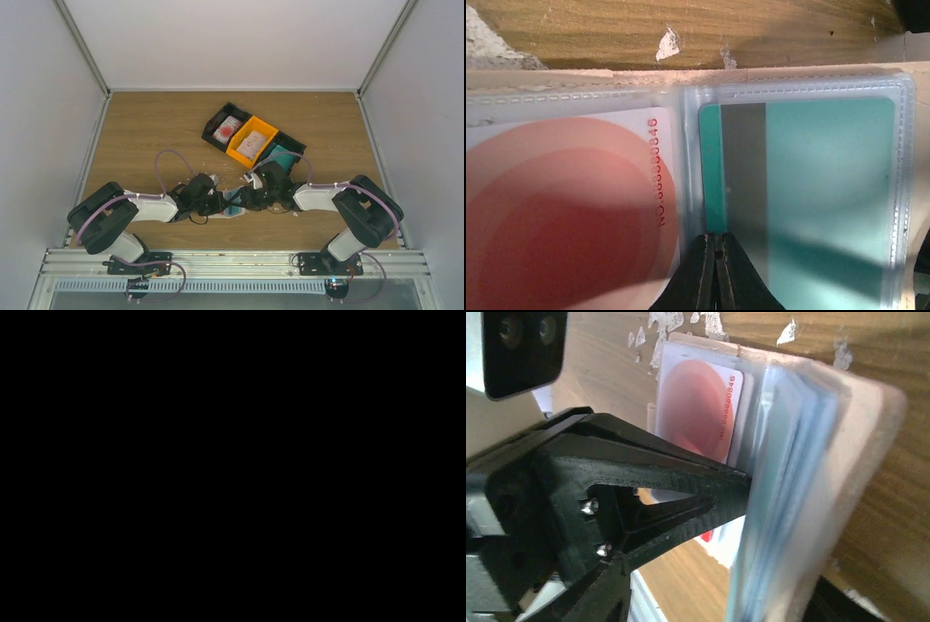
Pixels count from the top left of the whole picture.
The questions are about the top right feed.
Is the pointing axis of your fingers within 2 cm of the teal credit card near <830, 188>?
no
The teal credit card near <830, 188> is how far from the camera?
9.0 cm, roughly.
